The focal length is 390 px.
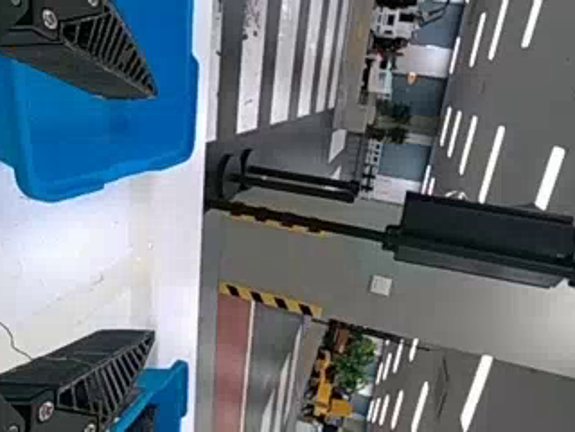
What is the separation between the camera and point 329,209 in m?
2.813

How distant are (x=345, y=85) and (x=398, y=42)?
310.0 cm

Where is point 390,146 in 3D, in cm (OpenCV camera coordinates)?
(292.6, -195.9, 1092.1)

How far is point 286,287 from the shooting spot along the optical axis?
109.64 inches

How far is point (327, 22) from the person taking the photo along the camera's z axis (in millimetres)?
4709

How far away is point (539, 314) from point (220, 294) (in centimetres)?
216.5

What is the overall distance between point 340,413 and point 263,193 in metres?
8.026

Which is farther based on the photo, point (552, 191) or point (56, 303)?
point (552, 191)

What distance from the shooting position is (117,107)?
44.6 cm

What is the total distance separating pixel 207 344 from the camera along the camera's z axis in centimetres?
292.8

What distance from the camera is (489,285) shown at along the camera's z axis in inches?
93.18

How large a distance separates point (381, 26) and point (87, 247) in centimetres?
924.8

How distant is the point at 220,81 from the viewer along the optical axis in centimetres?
232.9

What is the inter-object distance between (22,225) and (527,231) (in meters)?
1.787

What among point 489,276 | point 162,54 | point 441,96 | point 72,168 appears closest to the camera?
point 72,168

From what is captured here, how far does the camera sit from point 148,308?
596 mm

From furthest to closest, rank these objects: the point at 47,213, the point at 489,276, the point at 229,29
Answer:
the point at 229,29 > the point at 489,276 > the point at 47,213

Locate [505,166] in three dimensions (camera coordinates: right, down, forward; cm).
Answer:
(303.1, -68.7, 529.3)

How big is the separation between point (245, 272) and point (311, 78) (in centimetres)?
265.2

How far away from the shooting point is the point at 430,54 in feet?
32.662

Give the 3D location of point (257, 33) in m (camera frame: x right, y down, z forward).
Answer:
(-0.207, -1.284, 2.724)

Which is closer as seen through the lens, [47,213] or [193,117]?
[47,213]

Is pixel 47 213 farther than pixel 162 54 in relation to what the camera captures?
No
